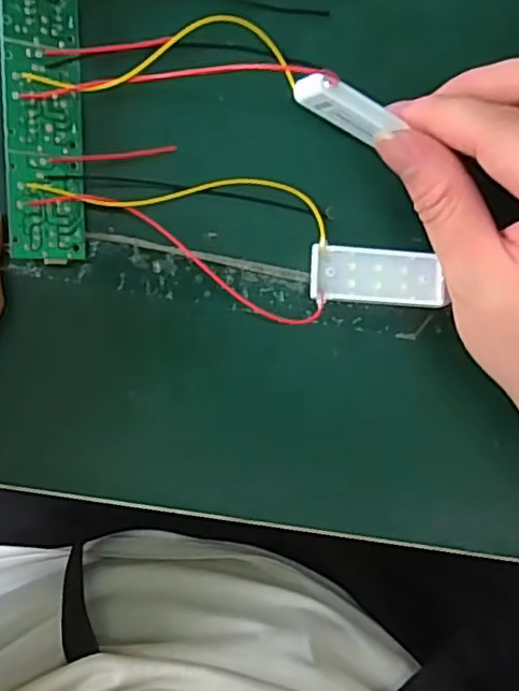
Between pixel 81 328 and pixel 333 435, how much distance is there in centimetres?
10.5

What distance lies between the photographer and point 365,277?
249mm

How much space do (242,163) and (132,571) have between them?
0.653 ft

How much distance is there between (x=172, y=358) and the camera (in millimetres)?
245

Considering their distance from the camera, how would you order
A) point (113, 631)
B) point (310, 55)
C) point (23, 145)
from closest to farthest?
point (23, 145) < point (310, 55) < point (113, 631)

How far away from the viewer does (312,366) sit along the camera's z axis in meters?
0.253

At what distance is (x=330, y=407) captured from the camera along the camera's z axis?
25.5 centimetres

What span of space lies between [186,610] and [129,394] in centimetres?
12.1

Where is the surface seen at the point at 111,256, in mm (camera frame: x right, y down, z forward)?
(-55, -33, 236)

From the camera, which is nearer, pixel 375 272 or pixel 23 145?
pixel 23 145

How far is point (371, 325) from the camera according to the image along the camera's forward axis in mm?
257

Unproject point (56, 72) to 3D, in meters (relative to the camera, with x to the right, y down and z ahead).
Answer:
(-0.069, -0.092, 0.216)

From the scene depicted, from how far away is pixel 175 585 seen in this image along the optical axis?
1.016 ft

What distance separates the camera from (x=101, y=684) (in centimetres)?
26.7

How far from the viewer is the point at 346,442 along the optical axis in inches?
10.09

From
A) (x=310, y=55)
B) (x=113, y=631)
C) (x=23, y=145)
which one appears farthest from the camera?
(x=113, y=631)

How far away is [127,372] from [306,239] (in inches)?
3.31

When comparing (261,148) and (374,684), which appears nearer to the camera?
(261,148)

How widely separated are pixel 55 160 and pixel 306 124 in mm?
94

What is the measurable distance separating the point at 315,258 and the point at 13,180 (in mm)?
109

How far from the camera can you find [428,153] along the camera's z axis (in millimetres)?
221

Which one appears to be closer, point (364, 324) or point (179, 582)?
point (364, 324)

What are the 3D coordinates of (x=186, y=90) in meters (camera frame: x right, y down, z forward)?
(-0.027, -0.092, 0.235)
